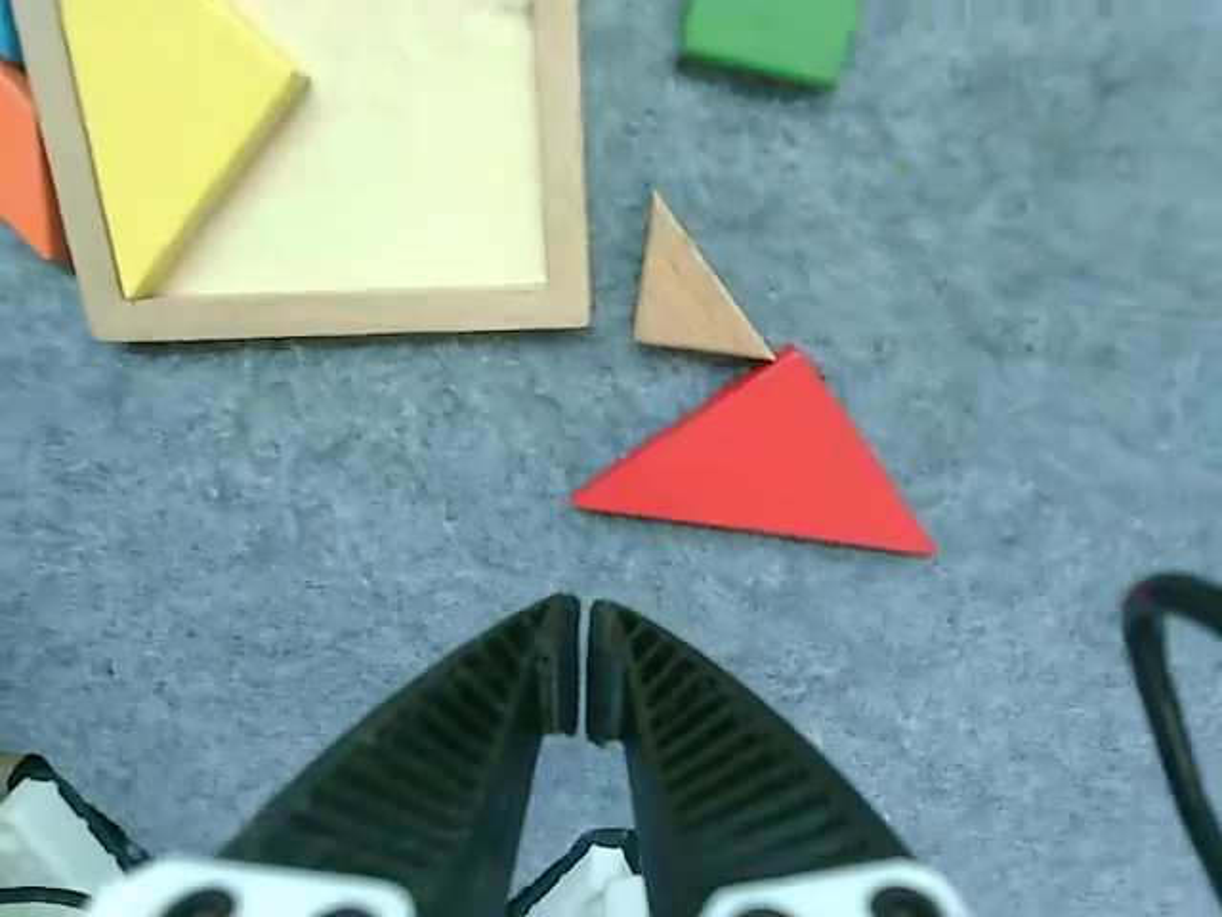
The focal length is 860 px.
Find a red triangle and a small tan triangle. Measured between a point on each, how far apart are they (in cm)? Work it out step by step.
Red triangle: pixel (764, 461), depth: about 21.3 cm
Small tan triangle: pixel (684, 302), depth: about 19.9 cm
Offset across the image: about 4.2 cm
Depth offset = 21.3 - 19.9 = 1.4 cm
Total distance = sqrt(offset across the image^2 + depth offset^2) = sqrt(4.2^2 + 1.4^2) = 4.4 cm
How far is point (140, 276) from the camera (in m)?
0.203
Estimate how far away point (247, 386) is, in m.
0.220
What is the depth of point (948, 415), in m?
0.217
